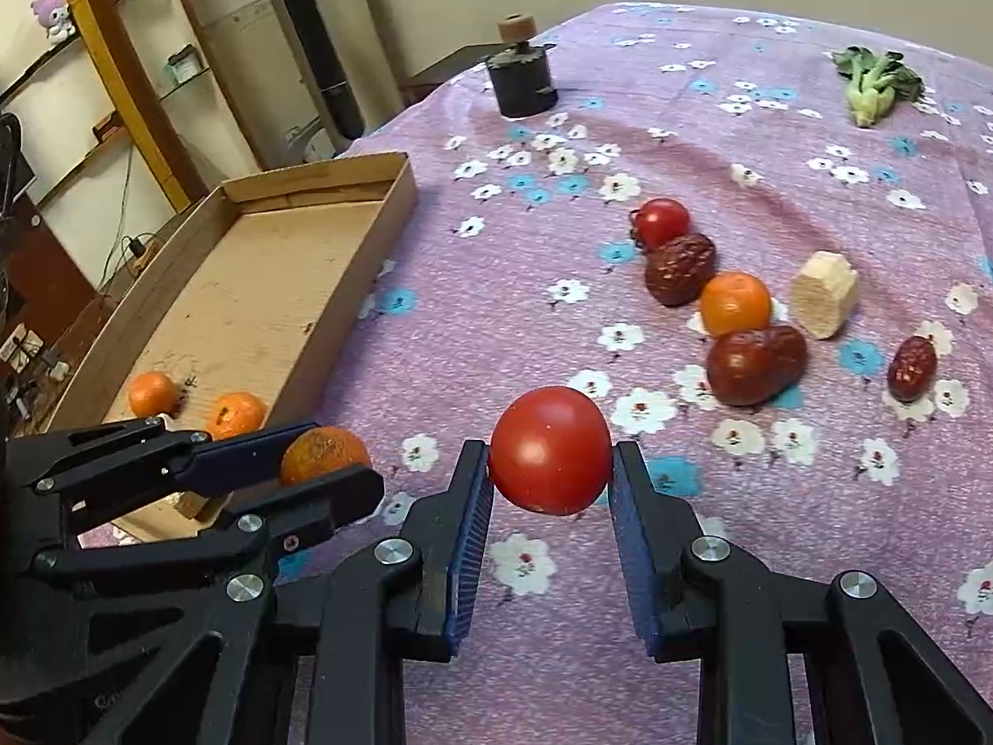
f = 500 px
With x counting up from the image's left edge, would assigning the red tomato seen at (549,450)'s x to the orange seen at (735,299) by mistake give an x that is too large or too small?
Too small.
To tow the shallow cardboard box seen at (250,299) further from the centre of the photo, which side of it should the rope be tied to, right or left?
Left.
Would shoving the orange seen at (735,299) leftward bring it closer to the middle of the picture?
Yes.
